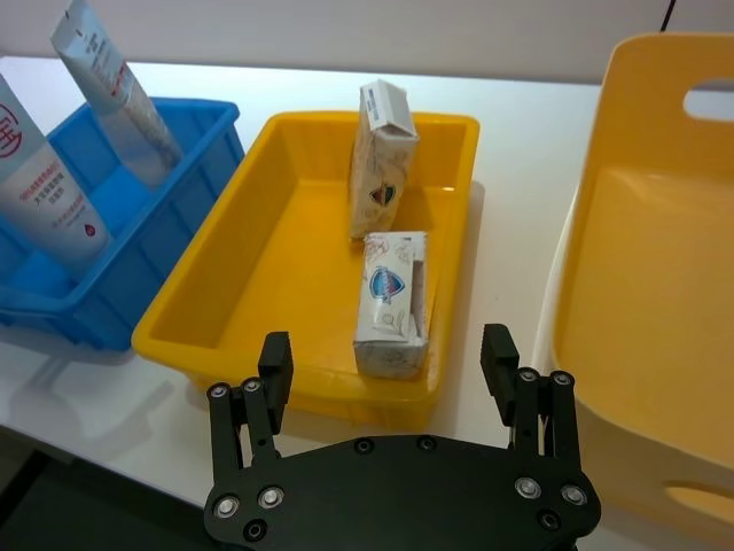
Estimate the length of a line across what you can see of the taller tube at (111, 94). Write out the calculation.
Actual span: about 4.3 cm
Edges: (91, 108), (137, 79)
Span in the image = sqrt((137 - 91)^2 + (108 - 79)^2) = 54 px
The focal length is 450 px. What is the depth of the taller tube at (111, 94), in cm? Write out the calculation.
Depth = focal length * actual span / span in the image = 450 * 4.3 / 54 = 35.8 cm
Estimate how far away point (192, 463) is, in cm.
28.5
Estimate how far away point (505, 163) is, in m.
0.424
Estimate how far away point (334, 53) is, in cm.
55.9
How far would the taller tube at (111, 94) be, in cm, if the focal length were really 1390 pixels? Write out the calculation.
Depth = focal length * actual span / span in the image = 1390 * 4.3 / 54 = 110.7 cm
